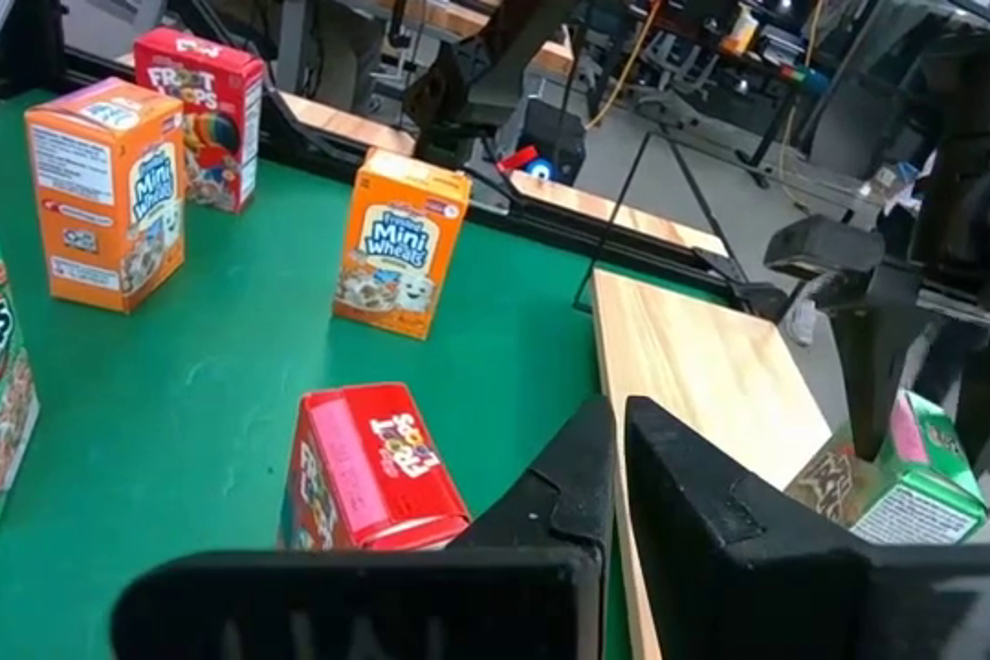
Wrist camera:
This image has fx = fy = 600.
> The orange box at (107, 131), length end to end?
Somewhere around 0.13 m.
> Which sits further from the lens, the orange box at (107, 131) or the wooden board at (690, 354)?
The wooden board, by depth.
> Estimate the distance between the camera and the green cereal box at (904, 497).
The camera is 0.25 m from the green cereal box at (904, 497).
